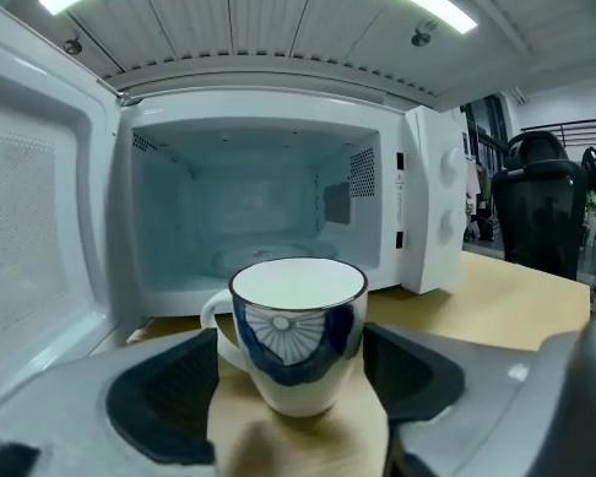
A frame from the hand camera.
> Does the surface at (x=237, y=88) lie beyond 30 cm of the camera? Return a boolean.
False
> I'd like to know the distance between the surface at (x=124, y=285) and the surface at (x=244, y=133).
Roughly 21.3 cm.
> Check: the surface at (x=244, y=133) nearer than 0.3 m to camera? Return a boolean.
True
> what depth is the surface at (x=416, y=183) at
That's 20.2 cm.
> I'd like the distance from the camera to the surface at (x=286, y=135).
22.4 cm.
